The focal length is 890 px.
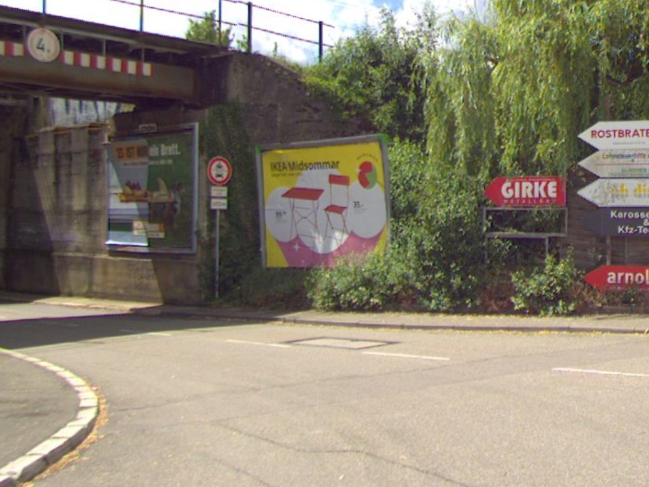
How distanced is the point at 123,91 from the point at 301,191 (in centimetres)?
531

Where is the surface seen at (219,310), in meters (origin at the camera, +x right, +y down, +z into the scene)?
(-2.07, 1.28, 18.48)

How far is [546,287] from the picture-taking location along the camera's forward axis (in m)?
14.7

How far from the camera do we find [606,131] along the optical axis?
565 inches

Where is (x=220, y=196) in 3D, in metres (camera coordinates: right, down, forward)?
(-2.22, -1.00, 20.10)

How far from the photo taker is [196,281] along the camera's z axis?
66.7ft

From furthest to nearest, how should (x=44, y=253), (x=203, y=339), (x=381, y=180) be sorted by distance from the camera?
(x=44, y=253), (x=381, y=180), (x=203, y=339)

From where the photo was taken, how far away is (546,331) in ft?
42.9

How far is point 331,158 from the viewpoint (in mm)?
18521

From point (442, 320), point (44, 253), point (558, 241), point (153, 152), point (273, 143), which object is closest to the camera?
point (442, 320)

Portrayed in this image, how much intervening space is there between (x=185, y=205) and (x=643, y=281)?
34.9 ft

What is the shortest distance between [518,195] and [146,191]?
32.4ft

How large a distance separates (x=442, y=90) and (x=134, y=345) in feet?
24.4

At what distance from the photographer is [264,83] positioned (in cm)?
2097

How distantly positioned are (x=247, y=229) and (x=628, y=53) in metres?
9.33

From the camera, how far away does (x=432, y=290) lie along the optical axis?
16.2 meters

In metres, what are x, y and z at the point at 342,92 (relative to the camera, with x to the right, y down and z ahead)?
(0.46, -3.39, 20.81)

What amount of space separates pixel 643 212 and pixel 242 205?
976 cm

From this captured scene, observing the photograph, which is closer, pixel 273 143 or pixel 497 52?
pixel 497 52

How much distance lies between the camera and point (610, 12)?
1493 cm

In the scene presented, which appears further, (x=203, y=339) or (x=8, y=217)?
(x=8, y=217)

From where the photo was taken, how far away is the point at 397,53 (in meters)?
20.8

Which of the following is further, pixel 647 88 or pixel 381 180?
pixel 381 180
